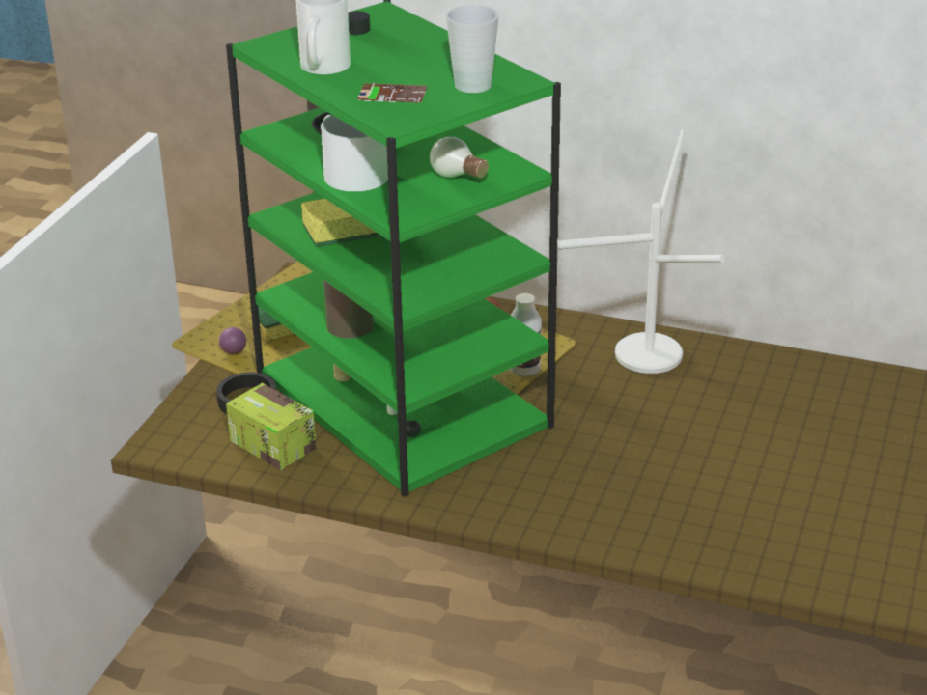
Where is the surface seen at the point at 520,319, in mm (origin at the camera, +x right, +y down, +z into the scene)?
(90, -44, 2609)

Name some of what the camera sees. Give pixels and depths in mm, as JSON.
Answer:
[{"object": "card", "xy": [392, 93], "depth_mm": 2216}, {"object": "ball", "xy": [233, 341], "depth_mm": 2693}]

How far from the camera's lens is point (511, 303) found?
2851 millimetres

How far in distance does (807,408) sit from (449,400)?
1.812ft

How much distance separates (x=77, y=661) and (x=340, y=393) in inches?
31.84

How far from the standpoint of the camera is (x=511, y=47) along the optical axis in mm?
2874

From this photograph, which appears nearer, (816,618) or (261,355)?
(816,618)

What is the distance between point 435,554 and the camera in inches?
132.85

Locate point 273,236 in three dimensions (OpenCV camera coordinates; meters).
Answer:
(-0.279, -0.164, 2.460)

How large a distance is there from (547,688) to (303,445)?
2.757 feet

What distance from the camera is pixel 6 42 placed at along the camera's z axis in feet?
18.171

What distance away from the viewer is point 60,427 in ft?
9.181

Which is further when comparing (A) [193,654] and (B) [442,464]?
(A) [193,654]

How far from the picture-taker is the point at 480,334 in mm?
2478

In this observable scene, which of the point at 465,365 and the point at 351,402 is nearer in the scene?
the point at 465,365

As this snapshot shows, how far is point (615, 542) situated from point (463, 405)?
37.6cm

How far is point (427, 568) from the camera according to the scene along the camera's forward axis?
3.339 meters

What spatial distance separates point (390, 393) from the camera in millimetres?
2350
